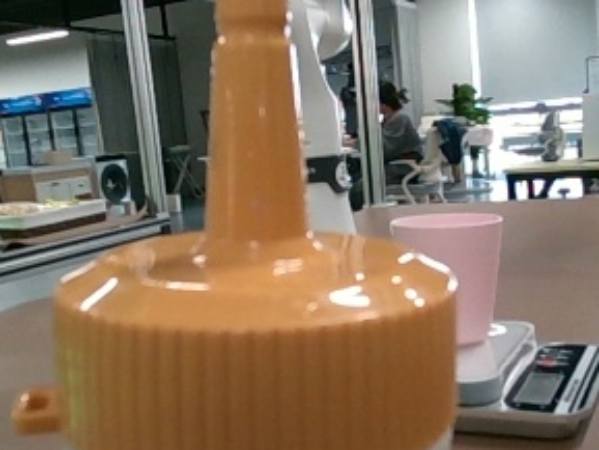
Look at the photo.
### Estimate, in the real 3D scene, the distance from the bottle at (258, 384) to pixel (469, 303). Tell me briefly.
The Euclidean distance from the bottle at (258, 384) to pixel (469, 303) measures 0.467 m.

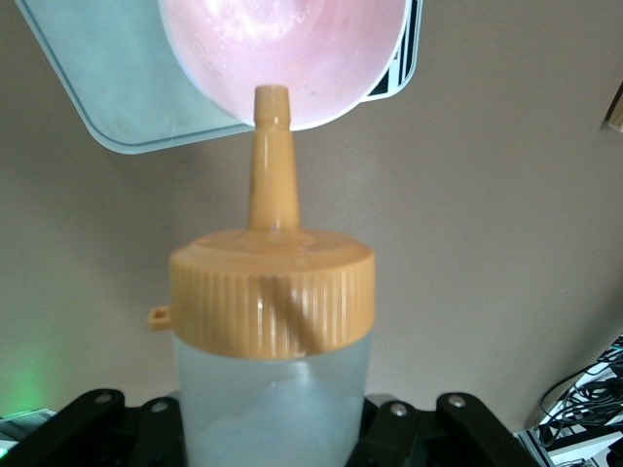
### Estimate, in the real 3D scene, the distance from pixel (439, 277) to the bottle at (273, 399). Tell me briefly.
The Euclidean distance from pixel (439, 277) to the bottle at (273, 399) measures 0.401 m.

